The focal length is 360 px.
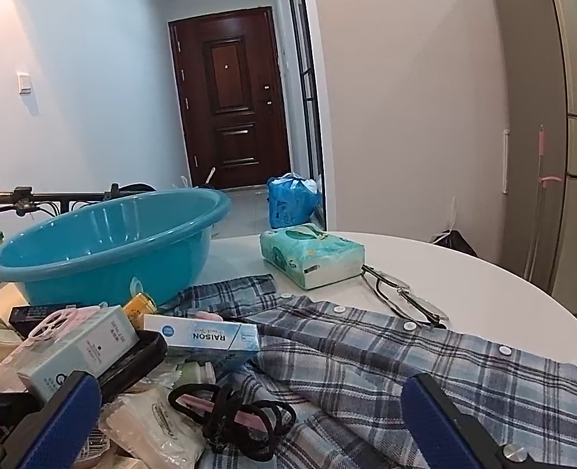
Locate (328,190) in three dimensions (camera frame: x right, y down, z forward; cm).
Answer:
(19.6, -21.4, 172.9)

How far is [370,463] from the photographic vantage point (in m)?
0.183

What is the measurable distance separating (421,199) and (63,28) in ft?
6.596

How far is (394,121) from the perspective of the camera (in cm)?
152.1

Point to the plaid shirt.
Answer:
(396,407)

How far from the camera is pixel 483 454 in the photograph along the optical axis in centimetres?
6.1

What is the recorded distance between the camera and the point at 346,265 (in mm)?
428

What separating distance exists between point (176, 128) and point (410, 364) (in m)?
3.838

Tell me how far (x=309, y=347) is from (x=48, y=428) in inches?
10.37

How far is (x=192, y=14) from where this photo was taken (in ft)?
11.348

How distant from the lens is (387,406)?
0.221m

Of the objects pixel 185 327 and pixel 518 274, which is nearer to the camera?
pixel 185 327

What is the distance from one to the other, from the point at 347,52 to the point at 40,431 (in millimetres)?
1617

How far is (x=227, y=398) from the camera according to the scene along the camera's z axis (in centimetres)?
19.8

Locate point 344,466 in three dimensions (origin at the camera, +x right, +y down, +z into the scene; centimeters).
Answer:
(3.7, 13.6, 18.0)

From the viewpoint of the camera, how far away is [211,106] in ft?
12.725

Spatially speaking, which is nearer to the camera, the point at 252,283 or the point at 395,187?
the point at 252,283

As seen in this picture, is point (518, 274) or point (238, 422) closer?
point (238, 422)
